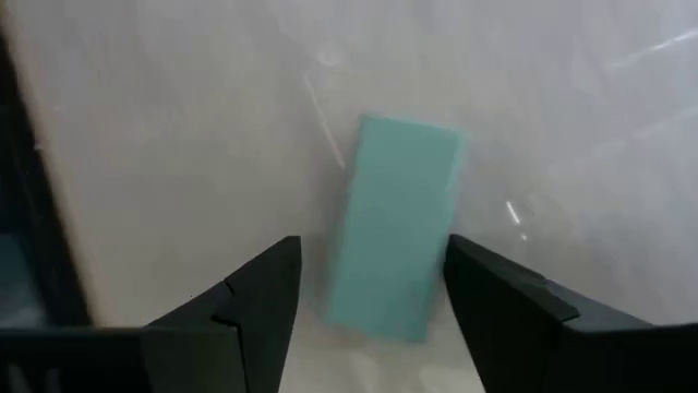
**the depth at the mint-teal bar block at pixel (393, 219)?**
I'd say 99 millimeters.

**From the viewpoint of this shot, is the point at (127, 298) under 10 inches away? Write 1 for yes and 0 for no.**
1

